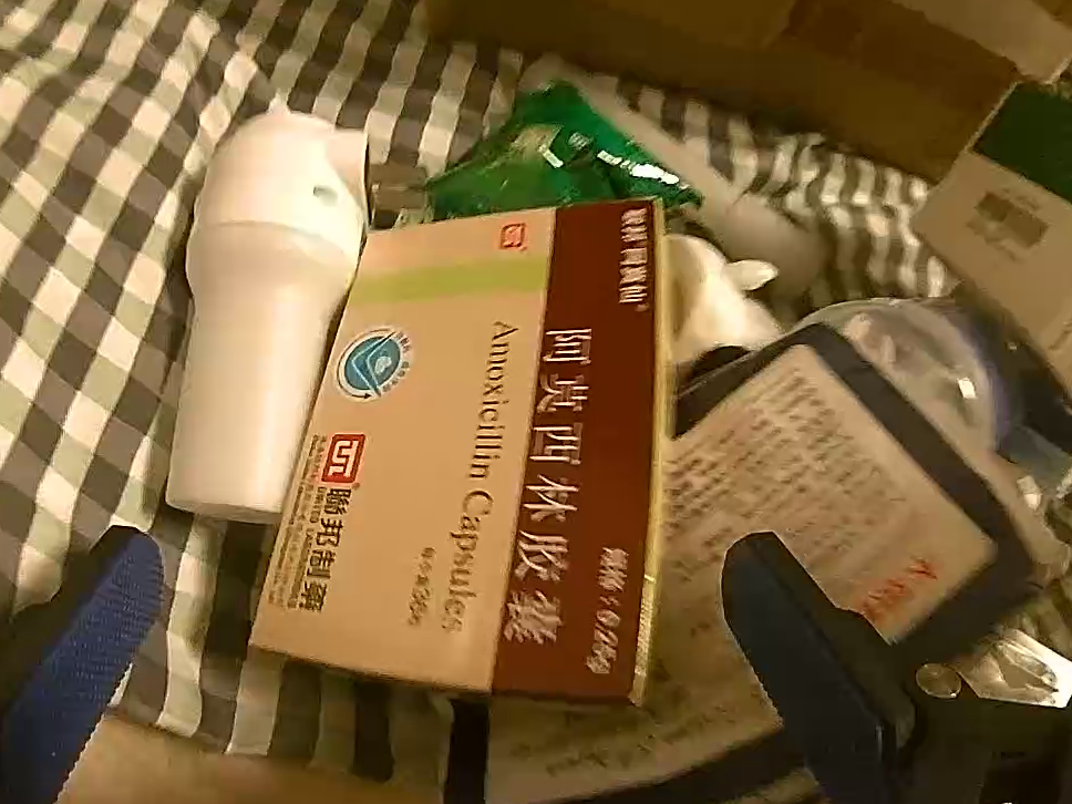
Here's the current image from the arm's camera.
Prompt: From this view, does the white plastic bottle appear narrower than 2 cm?
Response: No

Prompt: If the white plastic bottle stays put, which way does the Amoxicillin capsule box at (467, 456) go to reach it, right or left?
Response: Left

Prompt: Pick the crumpled green sachet as your reference: is the white plastic bottle to the left or to the right in the frame?
Response: Left

